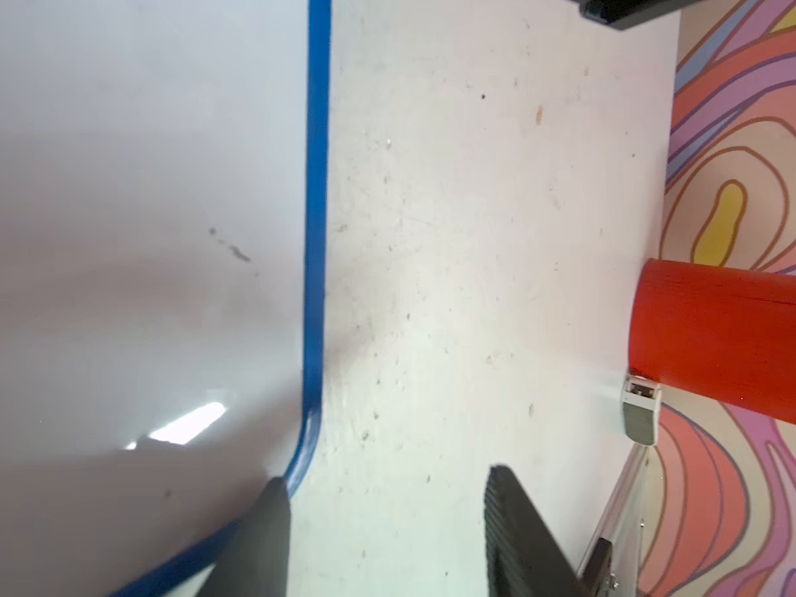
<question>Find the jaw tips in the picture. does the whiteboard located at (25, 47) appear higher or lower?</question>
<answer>higher</answer>
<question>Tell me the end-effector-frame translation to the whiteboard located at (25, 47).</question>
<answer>left: 1.8 inches, up: 3.3 inches, forward: 0.1 inches</answer>
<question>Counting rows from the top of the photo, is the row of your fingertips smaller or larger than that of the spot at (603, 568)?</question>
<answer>smaller</answer>
